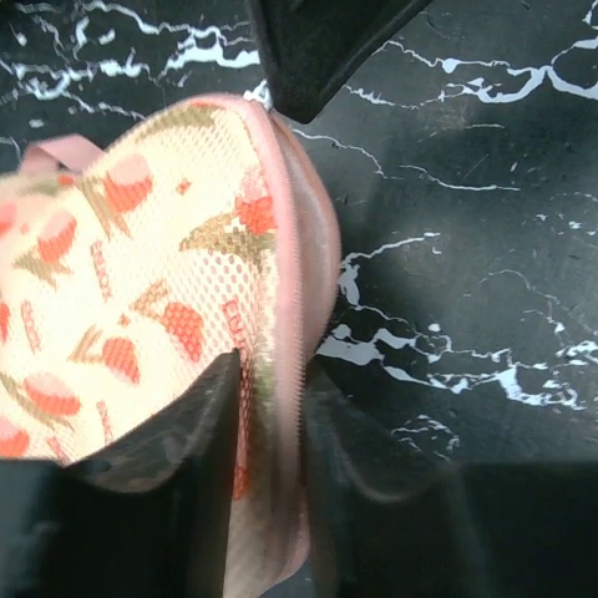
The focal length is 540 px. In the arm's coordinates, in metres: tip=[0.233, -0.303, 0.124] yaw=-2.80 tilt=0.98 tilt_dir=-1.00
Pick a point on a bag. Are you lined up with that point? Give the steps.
Bag: pixel (120, 267)
Where the gripper would land, going straight down: (267, 371)
Gap right in the picture ~ -0.057 m
Gap up in the picture ~ 0.033 m
Picture right, in the arm's axes = (cos(yaw), sin(yaw)) = (cos(-2.80), sin(-2.80)) = (-0.942, -0.335)
Picture up, in the arm's axes = (-sin(yaw), cos(yaw)) = (0.335, -0.942)
Move = gap right * picture right + gap up * picture up = -0.057 * (-0.942, -0.335) + 0.033 * (0.335, -0.942) = (0.065, -0.012) m
Target = tip + move = (0.233, -0.303) + (0.065, -0.012) = (0.298, -0.315) m
Distance to move = sqrt(0.065**2 + (-0.012)**2) = 0.066 m
Lined up (within 0.02 m)? 0.066 >= 0.02, so no
